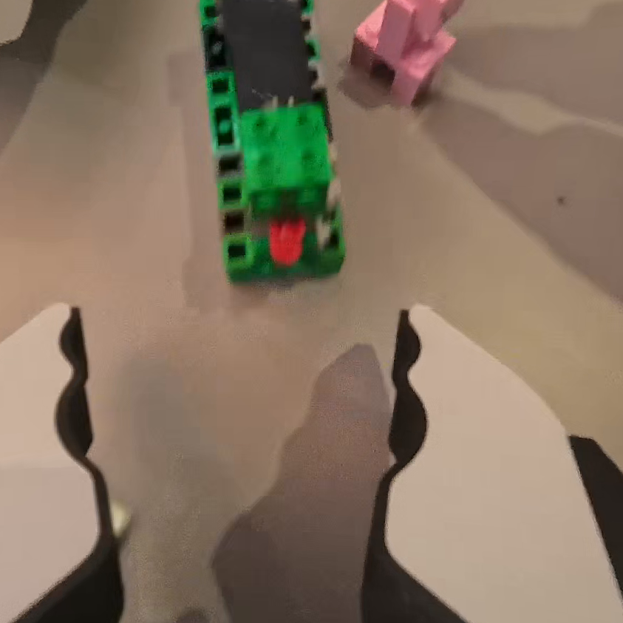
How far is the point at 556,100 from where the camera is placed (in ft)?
0.62

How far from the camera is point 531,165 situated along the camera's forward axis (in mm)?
184

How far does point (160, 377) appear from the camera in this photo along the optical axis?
0.16 meters

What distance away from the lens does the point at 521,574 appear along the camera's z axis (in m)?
0.07

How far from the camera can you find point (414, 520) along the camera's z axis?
0.08m

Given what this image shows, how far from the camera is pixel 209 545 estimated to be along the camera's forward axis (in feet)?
0.49

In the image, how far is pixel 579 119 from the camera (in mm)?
189

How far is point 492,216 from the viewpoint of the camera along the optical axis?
179 millimetres
